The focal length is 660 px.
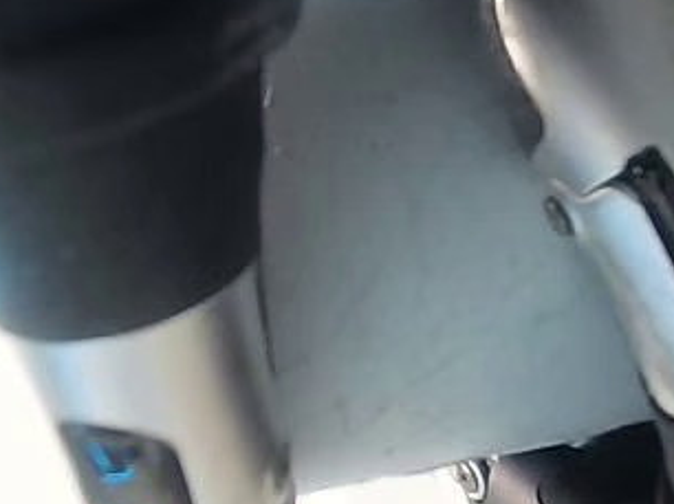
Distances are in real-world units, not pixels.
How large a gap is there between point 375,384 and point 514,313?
21mm

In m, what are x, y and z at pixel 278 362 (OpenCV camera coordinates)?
(-0.008, 0.014, 0.087)

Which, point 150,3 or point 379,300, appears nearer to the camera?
point 150,3

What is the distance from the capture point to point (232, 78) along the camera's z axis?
62 millimetres

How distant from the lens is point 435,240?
0.285 ft

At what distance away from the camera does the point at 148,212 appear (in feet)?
0.208

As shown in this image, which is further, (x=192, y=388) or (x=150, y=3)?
(x=192, y=388)

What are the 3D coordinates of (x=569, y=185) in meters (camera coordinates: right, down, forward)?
(0.029, -0.008, 0.084)

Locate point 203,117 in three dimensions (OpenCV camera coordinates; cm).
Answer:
(-1.3, -1.3, 6.1)

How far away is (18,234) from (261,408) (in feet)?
0.117

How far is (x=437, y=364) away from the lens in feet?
0.296

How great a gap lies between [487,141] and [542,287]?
0.069ft

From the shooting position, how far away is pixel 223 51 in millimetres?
59

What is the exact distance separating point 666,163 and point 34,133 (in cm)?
6.8

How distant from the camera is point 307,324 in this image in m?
0.087

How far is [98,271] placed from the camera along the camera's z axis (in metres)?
0.065

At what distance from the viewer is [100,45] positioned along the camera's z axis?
5.2 centimetres

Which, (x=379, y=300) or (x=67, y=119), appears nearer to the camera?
(x=67, y=119)

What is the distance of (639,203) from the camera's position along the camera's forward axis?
0.262 ft

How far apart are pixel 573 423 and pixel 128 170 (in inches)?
2.77

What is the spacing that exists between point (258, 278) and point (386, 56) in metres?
0.032
